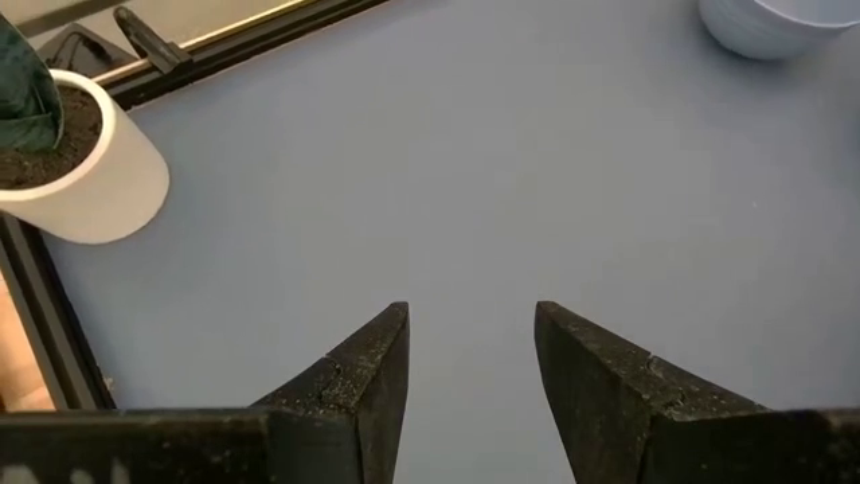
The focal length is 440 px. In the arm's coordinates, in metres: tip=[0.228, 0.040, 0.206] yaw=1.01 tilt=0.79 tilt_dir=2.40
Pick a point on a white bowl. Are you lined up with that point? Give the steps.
White bowl: at (769, 28)
Spot straight below the gripper: (398, 396)
Gap right in the image ≈ 0.309 m
Gap up in the image ≈ 0.300 m
Image right, in the arm's axes = (cos(yaw), sin(yaw)) = (cos(1.01), sin(1.01)) = (0.532, 0.847)
Image up, in the arm's axes = (-sin(yaw), cos(yaw)) = (-0.847, 0.532)
Move = gap right * image right + gap up * image up = 0.309 * (0.532, 0.847) + 0.300 * (-0.847, 0.532) = (-0.090, 0.421) m
Goal = tip + move = (0.228, 0.040) + (-0.090, 0.421) = (0.138, 0.461) m
Length of the move = sqrt((-0.090)^2 + 0.421^2) = 0.431 m
Lined up (within 0.02 m)? 0.431 >= 0.02, so no
